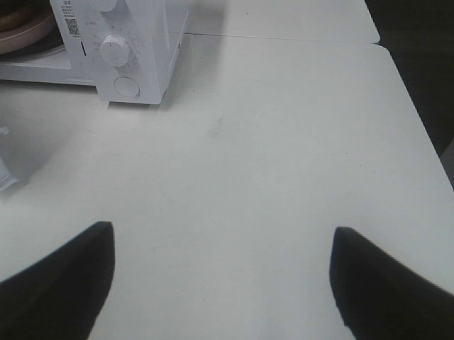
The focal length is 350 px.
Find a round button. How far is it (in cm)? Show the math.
Location: (126, 86)
Endpoints: (114, 86), (138, 86)
Size in pixels = 138 - 114 = 24 px
Real size: about 3.5 cm
Distance = focal length * real size / size in pixels = 350 * 3.5 / 24 = 51.0 cm
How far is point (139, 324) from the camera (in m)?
0.331
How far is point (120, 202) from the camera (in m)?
0.424
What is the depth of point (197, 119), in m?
0.528
